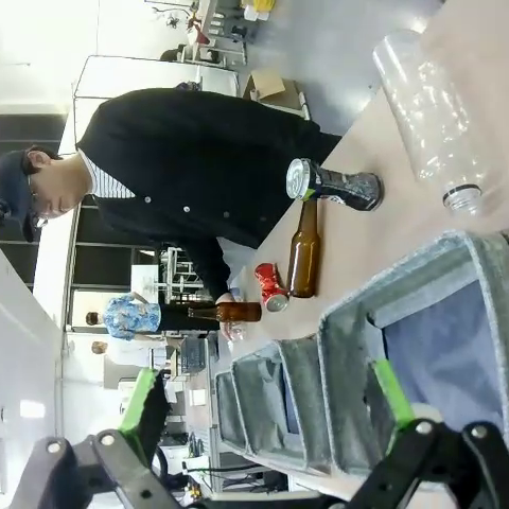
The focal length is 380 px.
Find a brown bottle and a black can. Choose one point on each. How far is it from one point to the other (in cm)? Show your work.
Brown bottle: at (305, 244), depth ~ 68.7 cm
Black can: at (360, 191), depth ~ 51.1 cm
Gap across the image ~ 8.6 cm
Depth gap = 68.7 - 51.1 = 17.6 cm
Total distance = sqrt(gap across the image**2 + depth gap**2) = sqrt(8.6**2 + 17.6**2) = 19.6 cm
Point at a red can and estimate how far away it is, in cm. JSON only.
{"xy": [275, 297], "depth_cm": 83.1}
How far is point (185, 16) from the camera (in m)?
4.09
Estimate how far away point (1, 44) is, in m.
3.54
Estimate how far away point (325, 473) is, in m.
0.62
